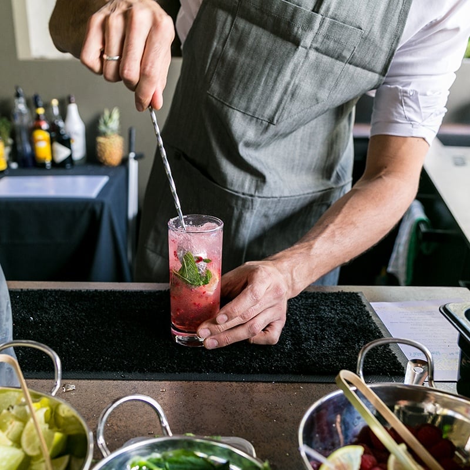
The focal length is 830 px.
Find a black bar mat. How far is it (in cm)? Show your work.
Location: (157, 357)
Edges: (16, 333), (400, 357)
Span in the image = √((400 - 16)² + (357 - 333)²) = 385 px
Real span ≈ 53.6 cm
Depth = focal length · real span / span in the image = 830 · 53.6 / 385 = 115.6 cm
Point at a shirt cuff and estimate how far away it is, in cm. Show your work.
Location: (408, 112)
Edges: (372, 111), (445, 113)
Span in the image = √((445 - 372)² + (113 - 111)²) = 73 px
Real span ≈ 11.9 cm
Depth = focal length · real span / span in the image = 830 · 11.9 / 73 = 135.3 cm
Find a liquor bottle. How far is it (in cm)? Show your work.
Location: (22, 131)
Edges: (18, 86), (24, 167)
Span in the image = √((24 - 18)² + (167 - 86)²) = 81 px
Real span ≈ 26.0 cm
Depth = focal length · real span / span in the image = 830 · 26.0 / 81 = 266.4 cm
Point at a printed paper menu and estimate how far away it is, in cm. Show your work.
Location: (423, 332)
Edges: (373, 302), (457, 365)
Span in the image = √((457 - 373)² + (365 - 302)²) = 105 px
Real span ≈ 15.5 cm
Depth = focal length · real span / span in the image = 830 · 15.5 / 105 = 122.5 cm
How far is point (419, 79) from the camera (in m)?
1.345
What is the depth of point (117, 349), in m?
1.124
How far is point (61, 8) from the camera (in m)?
1.401
